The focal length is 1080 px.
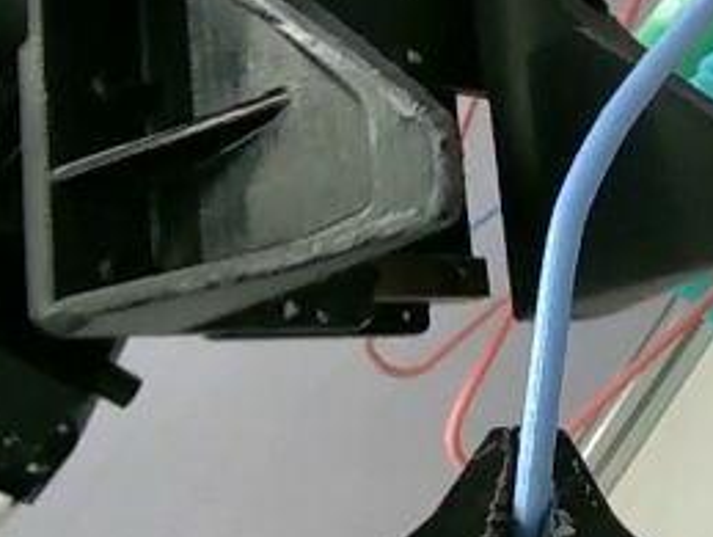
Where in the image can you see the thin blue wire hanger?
(557, 235)

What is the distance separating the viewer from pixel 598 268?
18.8cm

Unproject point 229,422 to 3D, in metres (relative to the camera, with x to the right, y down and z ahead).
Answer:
(-0.093, 0.117, 0.845)

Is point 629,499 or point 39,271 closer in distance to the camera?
point 39,271

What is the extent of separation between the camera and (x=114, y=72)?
0.183 m

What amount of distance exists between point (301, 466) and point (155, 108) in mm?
710

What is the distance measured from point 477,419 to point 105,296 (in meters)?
0.760

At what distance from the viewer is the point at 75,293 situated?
0.562 feet

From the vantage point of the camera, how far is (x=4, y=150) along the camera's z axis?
267 millimetres

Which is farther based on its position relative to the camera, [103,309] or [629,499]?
[629,499]

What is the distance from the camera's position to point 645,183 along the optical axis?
0.179 meters

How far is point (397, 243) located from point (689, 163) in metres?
0.068

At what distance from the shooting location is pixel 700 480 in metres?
0.741

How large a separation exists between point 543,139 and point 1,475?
0.709ft

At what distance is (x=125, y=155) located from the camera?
17.0 centimetres

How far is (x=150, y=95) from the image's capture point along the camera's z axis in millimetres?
182

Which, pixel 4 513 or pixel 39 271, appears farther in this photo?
pixel 4 513

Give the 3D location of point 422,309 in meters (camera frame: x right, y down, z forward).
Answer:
(0.014, 0.009, 0.227)
